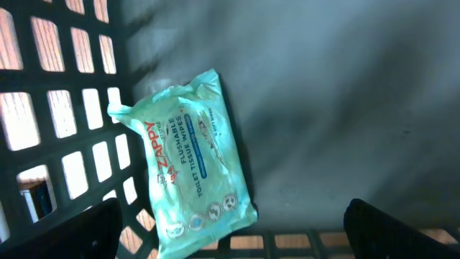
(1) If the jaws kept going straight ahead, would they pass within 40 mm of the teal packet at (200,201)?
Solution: No
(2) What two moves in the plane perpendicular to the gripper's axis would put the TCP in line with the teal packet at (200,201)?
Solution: Left 22 mm and down 50 mm
